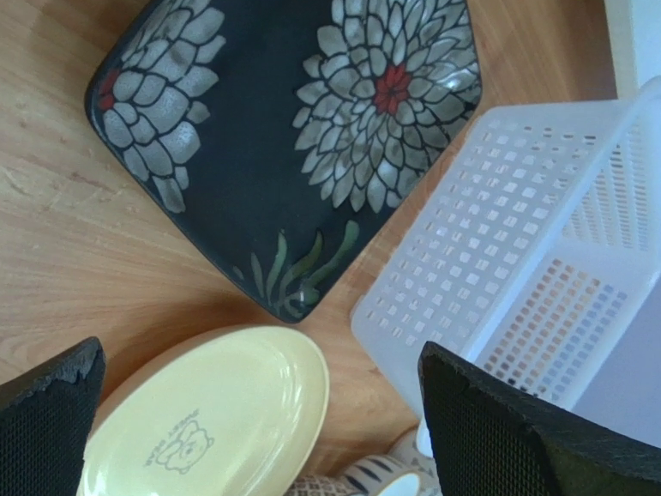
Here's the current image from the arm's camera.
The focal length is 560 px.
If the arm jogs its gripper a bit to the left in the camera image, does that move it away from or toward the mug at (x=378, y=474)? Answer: Away from.
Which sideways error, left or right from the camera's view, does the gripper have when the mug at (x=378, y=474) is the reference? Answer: Left.
